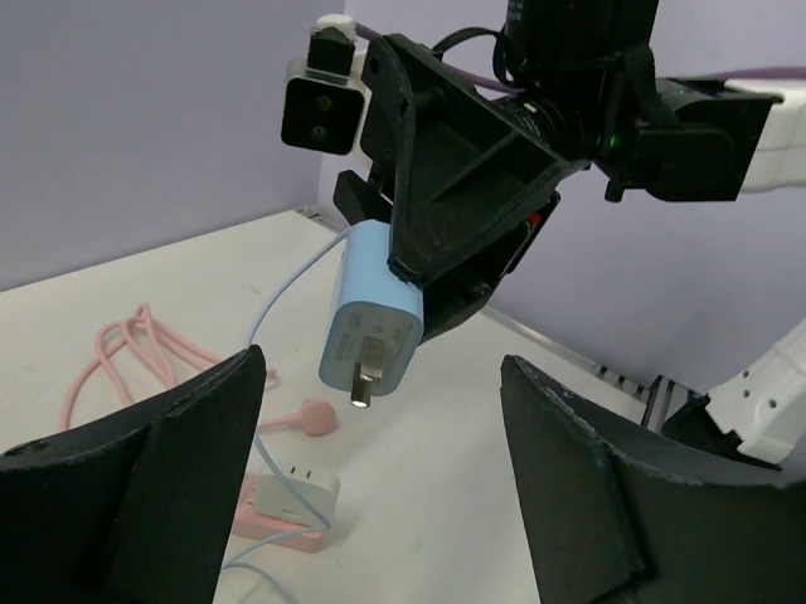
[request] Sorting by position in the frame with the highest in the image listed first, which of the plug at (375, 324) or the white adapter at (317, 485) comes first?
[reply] the plug
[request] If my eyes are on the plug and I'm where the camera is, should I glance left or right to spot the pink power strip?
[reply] left
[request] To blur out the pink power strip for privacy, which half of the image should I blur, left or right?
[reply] left
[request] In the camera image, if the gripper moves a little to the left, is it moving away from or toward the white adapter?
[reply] toward
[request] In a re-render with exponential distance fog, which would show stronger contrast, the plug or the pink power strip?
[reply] the plug
